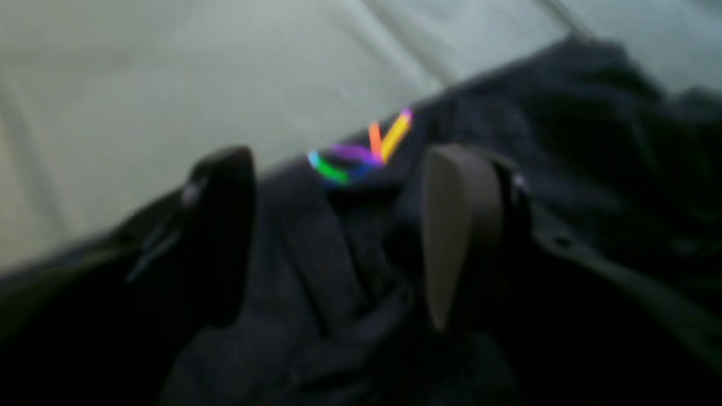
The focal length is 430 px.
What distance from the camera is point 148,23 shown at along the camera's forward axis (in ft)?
0.875

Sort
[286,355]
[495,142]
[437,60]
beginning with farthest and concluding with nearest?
1. [437,60]
2. [495,142]
3. [286,355]

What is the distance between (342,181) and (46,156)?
0.156 metres

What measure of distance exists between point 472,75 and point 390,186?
10.8 centimetres

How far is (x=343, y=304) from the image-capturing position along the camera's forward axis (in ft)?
0.610

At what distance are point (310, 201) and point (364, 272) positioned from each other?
43mm

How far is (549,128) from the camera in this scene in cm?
23.3

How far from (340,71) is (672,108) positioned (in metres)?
0.185

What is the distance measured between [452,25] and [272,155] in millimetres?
157

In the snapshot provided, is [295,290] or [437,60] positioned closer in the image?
[295,290]

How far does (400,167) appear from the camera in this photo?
0.723ft

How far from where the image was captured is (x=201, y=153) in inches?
8.97

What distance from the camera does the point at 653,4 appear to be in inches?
12.60

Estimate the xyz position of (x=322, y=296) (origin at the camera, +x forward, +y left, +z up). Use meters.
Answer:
(0.186, 0.017, -0.041)

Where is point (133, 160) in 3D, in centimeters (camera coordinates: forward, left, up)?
(22.2, 12.1, 2.2)

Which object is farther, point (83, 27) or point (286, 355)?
point (83, 27)

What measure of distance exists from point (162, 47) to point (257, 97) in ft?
0.234

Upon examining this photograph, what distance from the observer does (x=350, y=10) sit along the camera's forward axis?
290 millimetres

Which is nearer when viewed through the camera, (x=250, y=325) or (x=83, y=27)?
(x=250, y=325)

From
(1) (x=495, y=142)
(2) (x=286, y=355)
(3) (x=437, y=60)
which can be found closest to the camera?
(2) (x=286, y=355)

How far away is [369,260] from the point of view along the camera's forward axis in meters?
0.199

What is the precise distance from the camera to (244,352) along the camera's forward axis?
17.6cm

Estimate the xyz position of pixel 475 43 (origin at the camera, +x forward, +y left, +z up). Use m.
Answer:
(0.286, -0.076, 0.106)
